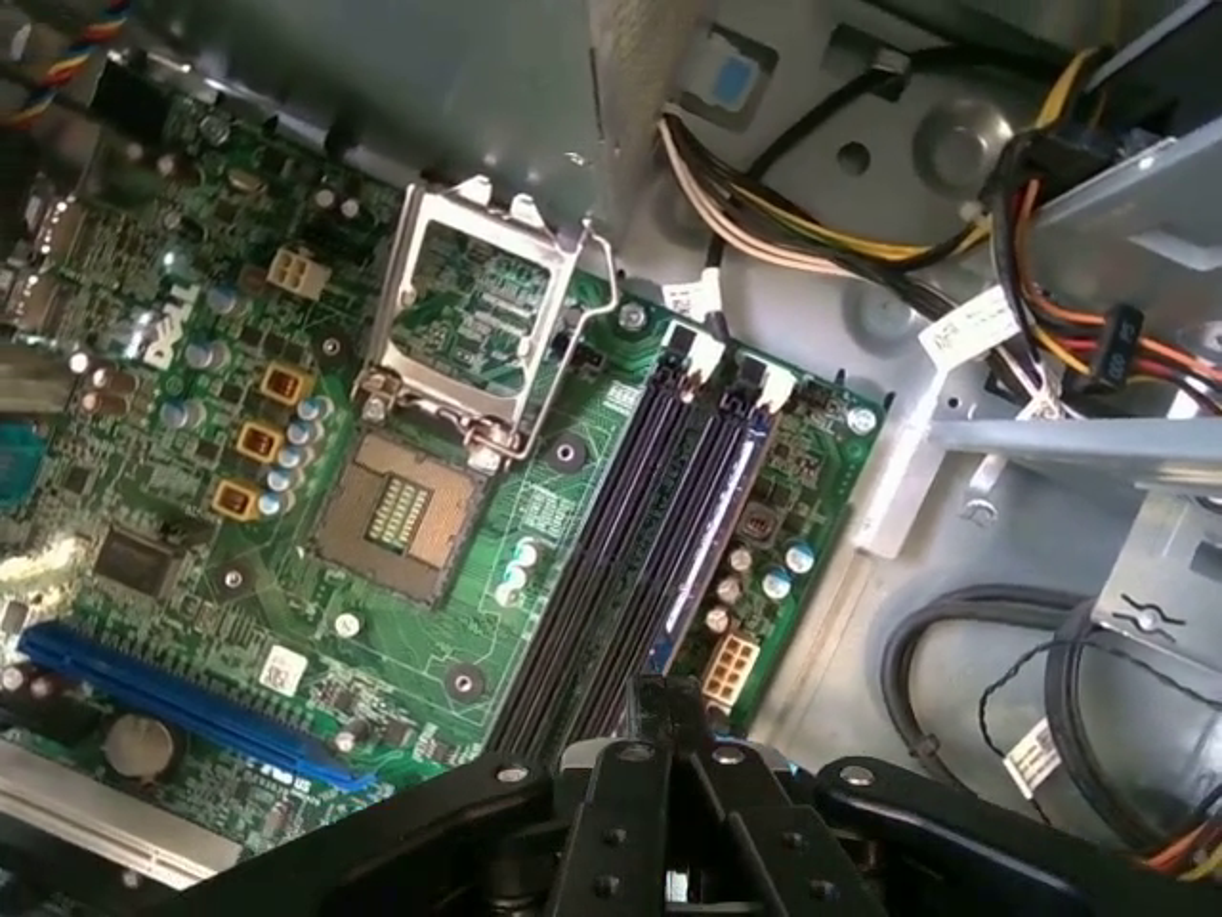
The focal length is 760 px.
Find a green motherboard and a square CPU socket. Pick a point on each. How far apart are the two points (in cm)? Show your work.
Green motherboard: pixel (218, 524), depth ≈ 22.4 cm
Square CPU socket: pixel (401, 511), depth ≈ 22.2 cm
Offset across the image ≈ 5.6 cm
Depth offset = 22.4 - 22.2 = 0.2 cm
Total distance = sqrt(offset across the image^2 + depth offset^2) = sqrt(5.6^2 + 0.2^2) = 5.6 cm
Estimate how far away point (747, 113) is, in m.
0.223
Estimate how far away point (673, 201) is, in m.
0.225
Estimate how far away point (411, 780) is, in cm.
22.6
